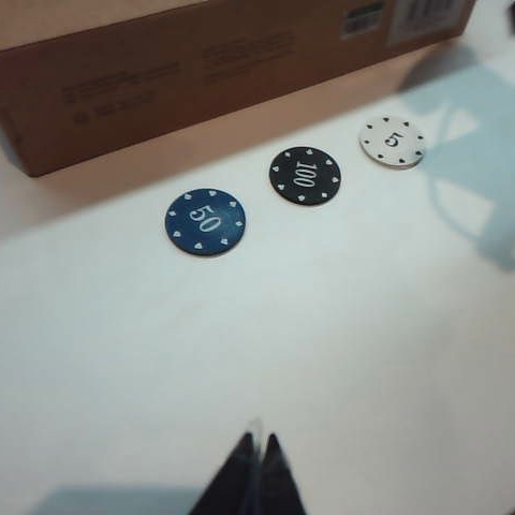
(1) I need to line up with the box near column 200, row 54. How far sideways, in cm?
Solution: 4 to the left
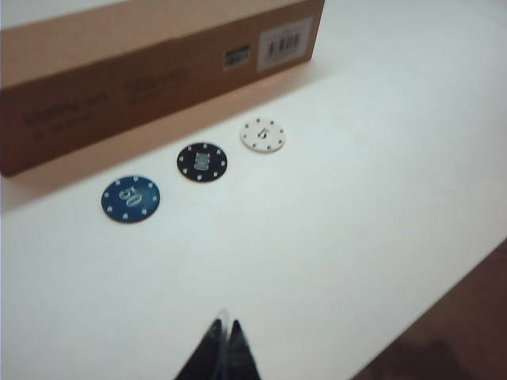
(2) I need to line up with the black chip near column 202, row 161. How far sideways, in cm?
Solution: 4 to the left
